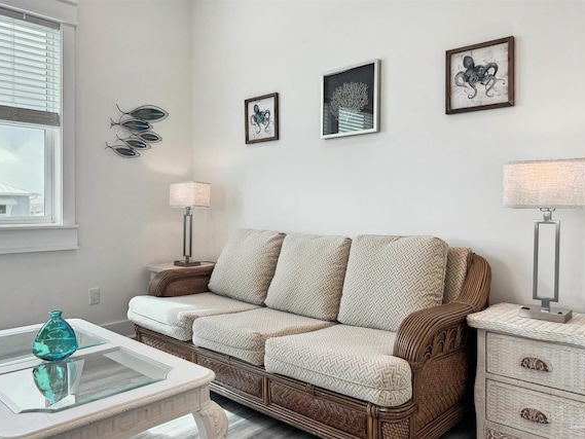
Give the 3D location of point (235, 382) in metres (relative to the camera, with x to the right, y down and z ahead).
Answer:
(-0.29, 0.84, 2.39)

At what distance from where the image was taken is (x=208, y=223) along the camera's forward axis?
400 cm

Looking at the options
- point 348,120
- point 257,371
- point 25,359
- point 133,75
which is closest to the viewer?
point 25,359

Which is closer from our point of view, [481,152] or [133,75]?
[481,152]

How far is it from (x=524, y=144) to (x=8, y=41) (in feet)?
10.6

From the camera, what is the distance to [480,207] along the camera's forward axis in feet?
8.13

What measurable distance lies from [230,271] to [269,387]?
107cm

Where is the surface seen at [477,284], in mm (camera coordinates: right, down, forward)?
(904, 316, 2298)

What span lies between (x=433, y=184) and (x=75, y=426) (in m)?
2.08

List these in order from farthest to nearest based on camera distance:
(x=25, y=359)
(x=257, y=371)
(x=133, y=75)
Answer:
(x=133, y=75) → (x=257, y=371) → (x=25, y=359)

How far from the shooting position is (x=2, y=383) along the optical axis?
1.64 metres

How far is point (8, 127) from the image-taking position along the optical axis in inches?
124

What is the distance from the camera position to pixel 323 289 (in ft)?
8.63

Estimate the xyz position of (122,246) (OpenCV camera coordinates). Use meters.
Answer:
(-1.34, 0.21, 3.68)

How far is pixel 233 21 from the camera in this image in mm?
3761

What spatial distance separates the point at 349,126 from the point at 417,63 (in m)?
0.56

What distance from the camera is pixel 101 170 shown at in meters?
3.55

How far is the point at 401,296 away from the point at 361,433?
2.26ft

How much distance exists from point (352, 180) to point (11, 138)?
7.64ft

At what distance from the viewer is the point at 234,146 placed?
3.78m

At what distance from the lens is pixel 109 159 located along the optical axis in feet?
11.8

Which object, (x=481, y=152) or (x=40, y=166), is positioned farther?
(x=40, y=166)
